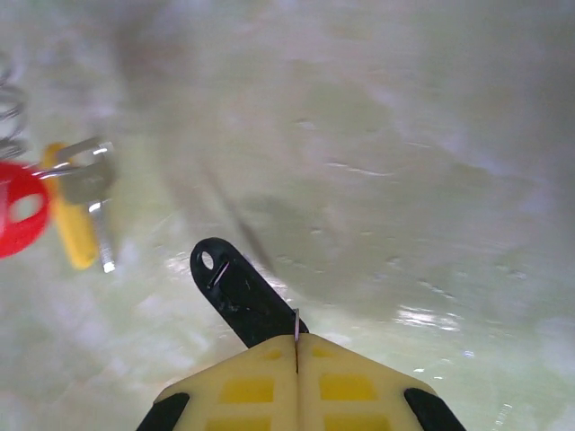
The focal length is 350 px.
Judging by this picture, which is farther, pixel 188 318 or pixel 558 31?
pixel 188 318

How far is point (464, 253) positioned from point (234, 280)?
0.074m

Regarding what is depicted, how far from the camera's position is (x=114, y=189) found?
0.445ft

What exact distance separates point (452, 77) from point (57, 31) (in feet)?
0.456

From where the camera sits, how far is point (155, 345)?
146 mm

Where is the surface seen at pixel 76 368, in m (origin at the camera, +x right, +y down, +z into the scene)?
(-0.098, 0.070, 0.159)

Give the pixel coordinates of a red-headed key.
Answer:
(19, 207)

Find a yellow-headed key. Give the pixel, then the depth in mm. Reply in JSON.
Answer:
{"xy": [75, 235], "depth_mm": 129}

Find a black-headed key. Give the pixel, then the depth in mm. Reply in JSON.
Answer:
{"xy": [236, 289], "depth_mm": 112}

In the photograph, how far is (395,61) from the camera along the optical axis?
0.105 metres

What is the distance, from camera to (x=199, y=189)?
12.7cm

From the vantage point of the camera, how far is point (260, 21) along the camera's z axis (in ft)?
0.364

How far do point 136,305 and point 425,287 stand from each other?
113 millimetres

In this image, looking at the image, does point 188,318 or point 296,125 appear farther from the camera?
point 188,318

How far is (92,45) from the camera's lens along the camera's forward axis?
0.412 ft

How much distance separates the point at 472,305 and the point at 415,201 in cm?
3.9

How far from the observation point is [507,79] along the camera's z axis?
9.9 centimetres

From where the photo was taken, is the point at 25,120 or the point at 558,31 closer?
the point at 558,31

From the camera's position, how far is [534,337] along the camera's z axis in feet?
0.365

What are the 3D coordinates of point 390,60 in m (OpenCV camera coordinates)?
(0.030, -0.047, 0.105)
